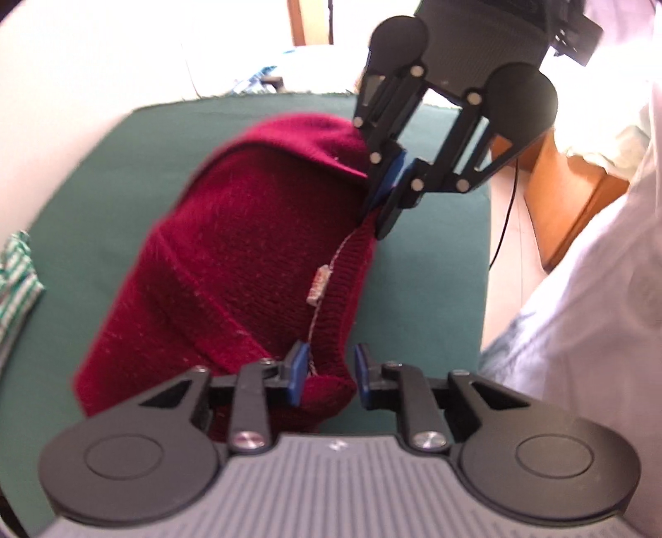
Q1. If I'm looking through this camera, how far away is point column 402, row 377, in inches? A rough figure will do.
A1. It's 4 inches away.

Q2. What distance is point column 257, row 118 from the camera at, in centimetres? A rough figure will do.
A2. 42 centimetres from the camera.

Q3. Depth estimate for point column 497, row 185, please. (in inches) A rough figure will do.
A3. Around 57 inches.

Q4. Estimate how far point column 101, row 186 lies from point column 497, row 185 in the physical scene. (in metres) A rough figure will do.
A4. Just about 1.65 metres.

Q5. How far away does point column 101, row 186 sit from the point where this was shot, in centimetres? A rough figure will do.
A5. It's 39 centimetres away.

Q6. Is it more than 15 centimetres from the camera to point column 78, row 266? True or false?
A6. true

